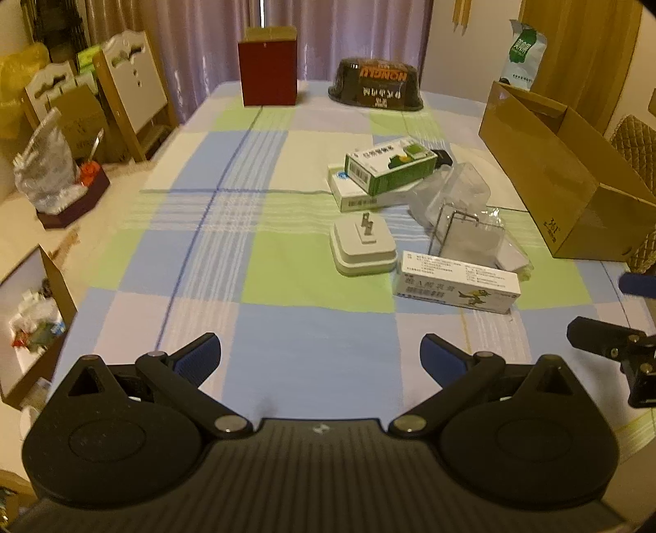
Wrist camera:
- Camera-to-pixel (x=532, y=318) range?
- 0.271 m
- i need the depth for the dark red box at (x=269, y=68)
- 0.492 m
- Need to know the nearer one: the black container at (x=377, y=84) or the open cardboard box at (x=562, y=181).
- the open cardboard box
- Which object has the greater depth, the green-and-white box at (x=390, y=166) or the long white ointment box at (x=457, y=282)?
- the green-and-white box
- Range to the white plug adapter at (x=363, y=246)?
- 0.294 m
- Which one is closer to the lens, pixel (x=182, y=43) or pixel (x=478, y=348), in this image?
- pixel (x=478, y=348)
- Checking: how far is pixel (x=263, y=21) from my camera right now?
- 1.132 m
